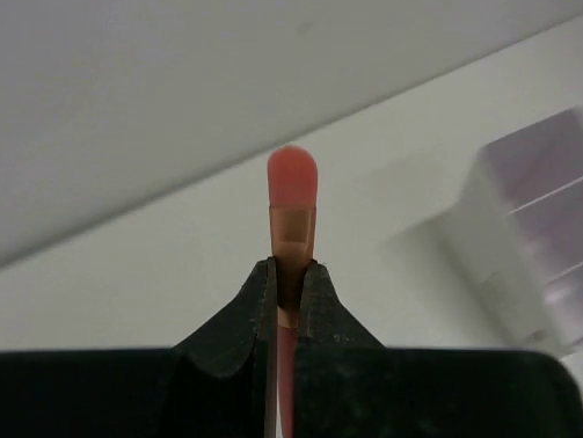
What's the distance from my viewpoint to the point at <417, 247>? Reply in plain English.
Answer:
42.5 cm.
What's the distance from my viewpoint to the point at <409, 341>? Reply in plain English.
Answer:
38.4 cm.
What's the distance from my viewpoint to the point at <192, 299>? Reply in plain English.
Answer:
41.6 cm.
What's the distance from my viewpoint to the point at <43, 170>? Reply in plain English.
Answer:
38.3 cm.
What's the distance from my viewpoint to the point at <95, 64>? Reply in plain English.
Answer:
32.8 cm.
